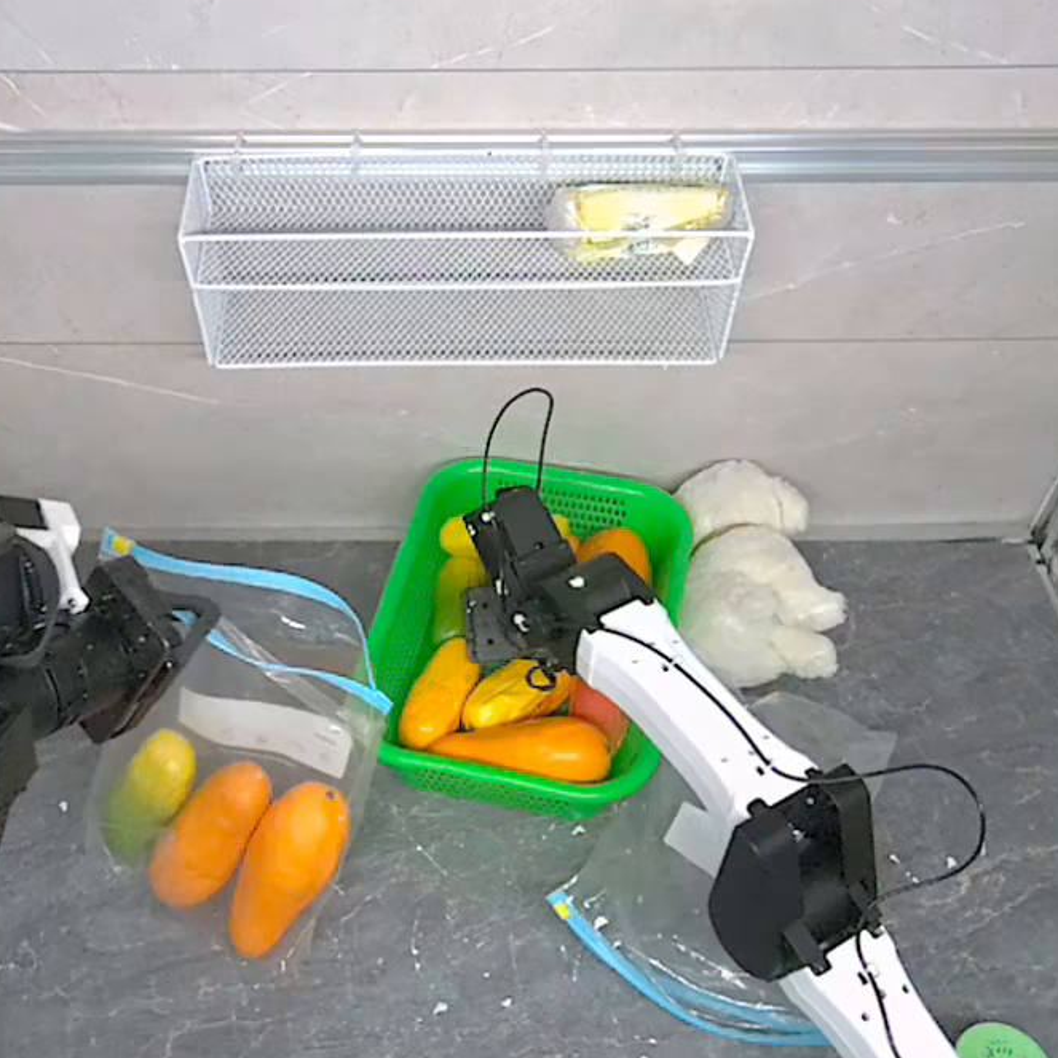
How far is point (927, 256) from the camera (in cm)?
102.1
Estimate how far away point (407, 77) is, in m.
0.895
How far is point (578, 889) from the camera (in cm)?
90.6
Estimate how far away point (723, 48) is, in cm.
88.4
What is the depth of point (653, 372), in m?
1.112
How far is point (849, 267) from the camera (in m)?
1.029
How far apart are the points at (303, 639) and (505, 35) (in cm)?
48.0
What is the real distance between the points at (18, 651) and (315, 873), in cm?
36.1
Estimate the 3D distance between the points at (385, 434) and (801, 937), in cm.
65.5
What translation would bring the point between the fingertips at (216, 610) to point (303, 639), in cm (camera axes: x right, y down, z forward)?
4.9, 1.9, 6.3
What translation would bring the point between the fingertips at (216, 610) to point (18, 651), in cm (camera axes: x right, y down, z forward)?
-7.0, 2.5, -15.8
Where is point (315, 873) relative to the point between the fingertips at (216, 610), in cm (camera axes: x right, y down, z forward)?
4.9, 19.8, 13.6
